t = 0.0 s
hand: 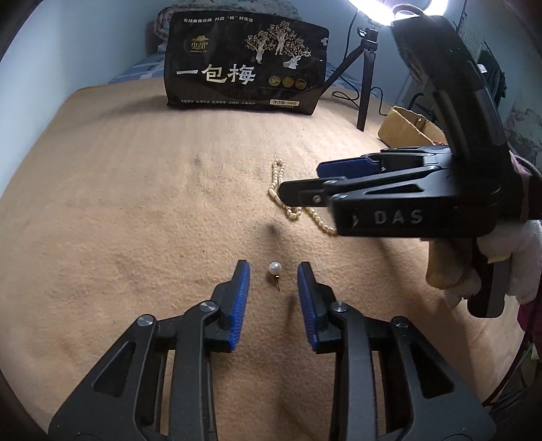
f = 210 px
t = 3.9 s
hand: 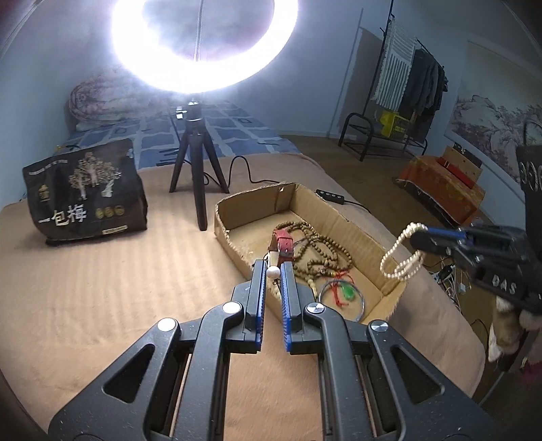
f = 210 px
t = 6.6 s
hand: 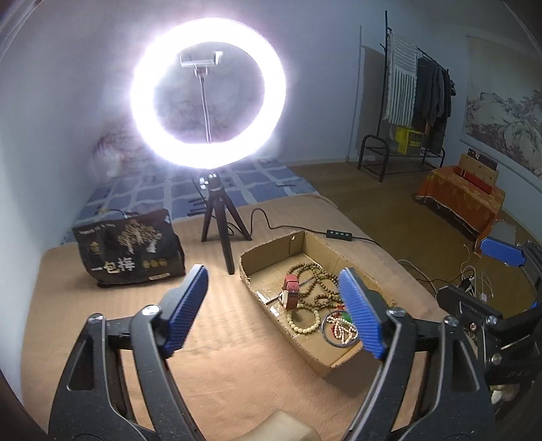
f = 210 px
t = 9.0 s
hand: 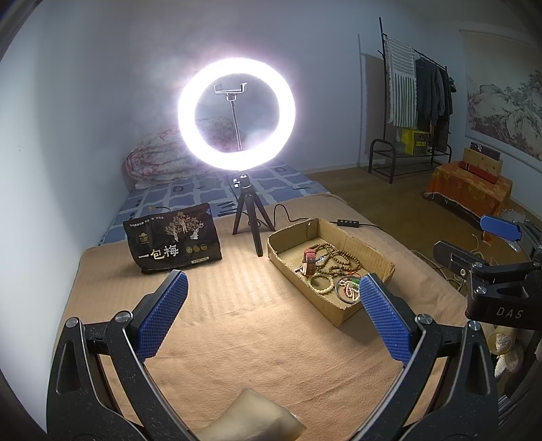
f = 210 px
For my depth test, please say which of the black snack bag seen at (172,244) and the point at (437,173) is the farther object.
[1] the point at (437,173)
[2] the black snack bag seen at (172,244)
[1] the point at (437,173)

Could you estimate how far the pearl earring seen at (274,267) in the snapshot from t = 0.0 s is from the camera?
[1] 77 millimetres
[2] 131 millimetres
[2] 131 millimetres

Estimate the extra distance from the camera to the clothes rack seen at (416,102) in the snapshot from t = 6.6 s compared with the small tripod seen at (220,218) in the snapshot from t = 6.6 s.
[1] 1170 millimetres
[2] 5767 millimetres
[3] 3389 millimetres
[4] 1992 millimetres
[1] 1170 millimetres

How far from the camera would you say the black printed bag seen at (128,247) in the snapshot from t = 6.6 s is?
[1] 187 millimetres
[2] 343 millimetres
[2] 343 millimetres

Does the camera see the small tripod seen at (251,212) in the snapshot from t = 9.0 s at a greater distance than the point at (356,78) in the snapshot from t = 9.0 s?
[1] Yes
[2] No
[2] No

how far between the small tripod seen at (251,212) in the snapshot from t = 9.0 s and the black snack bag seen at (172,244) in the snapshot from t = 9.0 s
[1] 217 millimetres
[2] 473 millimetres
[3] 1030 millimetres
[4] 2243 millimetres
[1] 217 millimetres

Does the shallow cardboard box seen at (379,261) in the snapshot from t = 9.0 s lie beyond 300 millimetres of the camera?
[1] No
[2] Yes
[2] Yes

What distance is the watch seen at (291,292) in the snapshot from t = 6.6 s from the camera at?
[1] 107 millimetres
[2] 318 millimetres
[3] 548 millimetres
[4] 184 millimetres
[2] 318 millimetres

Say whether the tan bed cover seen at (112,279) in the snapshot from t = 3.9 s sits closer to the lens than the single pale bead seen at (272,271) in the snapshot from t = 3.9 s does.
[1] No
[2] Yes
[1] No

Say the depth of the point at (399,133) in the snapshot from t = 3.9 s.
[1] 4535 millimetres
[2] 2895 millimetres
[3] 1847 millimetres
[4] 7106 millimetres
[3] 1847 millimetres

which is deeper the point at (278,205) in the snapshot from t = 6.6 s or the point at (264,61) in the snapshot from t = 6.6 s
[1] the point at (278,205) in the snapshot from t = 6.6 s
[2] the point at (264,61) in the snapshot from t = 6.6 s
[1] the point at (278,205) in the snapshot from t = 6.6 s

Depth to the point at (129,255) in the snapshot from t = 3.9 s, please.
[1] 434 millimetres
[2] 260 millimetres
[2] 260 millimetres

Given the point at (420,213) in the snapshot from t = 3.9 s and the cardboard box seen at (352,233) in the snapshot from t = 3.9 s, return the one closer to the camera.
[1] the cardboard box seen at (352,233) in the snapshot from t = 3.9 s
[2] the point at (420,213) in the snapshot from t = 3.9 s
[1] the cardboard box seen at (352,233) in the snapshot from t = 3.9 s

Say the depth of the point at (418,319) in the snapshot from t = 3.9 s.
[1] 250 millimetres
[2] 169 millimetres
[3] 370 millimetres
[1] 250 millimetres

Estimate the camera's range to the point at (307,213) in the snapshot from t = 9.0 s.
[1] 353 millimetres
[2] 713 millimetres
[2] 713 millimetres

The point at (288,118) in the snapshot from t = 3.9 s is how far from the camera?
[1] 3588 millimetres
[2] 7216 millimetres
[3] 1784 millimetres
[3] 1784 millimetres

